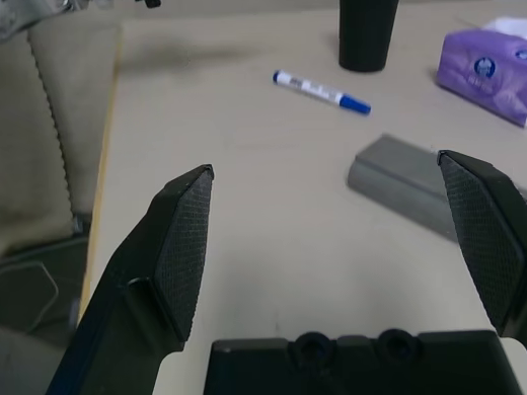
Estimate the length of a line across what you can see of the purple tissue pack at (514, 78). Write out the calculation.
True size ≈ 8.2 cm
Edges: (506, 119), (523, 39)
Size in the image = √((523 - 506)² + (119 - 39)²) = 82 px
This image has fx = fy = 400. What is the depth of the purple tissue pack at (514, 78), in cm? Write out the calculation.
Distance = focal length · true size / size in the image = 400 · 8.2 / 82 = 40.0 cm
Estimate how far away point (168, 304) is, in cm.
8.5
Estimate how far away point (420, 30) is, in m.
0.647
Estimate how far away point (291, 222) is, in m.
0.276
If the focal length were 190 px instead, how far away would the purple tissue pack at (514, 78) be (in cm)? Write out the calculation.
Distance = focal length · true size / size in the image = 190 · 8.2 / 82 = 19.0 cm
